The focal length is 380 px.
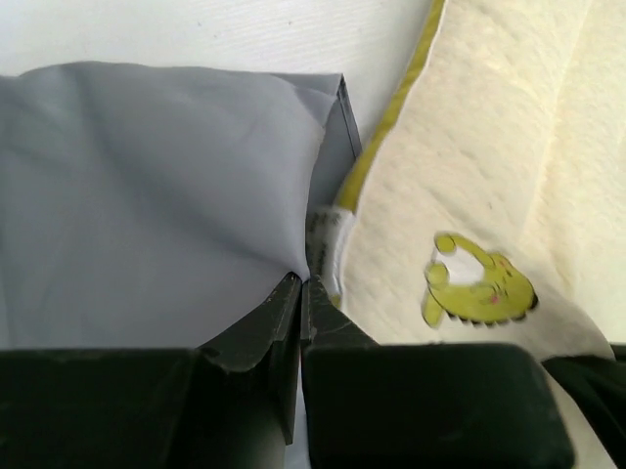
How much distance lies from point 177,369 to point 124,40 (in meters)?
0.353

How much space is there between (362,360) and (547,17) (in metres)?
0.408

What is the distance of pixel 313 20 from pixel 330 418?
35.7 cm

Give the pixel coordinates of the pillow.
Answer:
(508, 147)

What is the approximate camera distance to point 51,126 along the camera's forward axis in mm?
245

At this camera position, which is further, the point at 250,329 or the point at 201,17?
the point at 201,17

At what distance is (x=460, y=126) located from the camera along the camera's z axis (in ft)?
0.870

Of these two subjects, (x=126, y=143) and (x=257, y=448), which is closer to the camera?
(x=257, y=448)

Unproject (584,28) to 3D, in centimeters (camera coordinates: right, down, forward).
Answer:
(24.6, -19.1, 34.5)

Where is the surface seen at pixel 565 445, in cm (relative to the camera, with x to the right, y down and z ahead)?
(1.9, 1.6, 2.9)

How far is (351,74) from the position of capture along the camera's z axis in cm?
32.8

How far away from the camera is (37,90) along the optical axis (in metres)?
0.246

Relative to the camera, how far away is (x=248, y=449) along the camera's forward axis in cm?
6.3

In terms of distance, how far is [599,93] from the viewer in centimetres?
33.3

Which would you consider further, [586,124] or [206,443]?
[586,124]

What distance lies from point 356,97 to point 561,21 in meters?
0.197

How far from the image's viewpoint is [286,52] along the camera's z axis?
32.3cm

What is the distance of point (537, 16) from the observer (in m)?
0.323
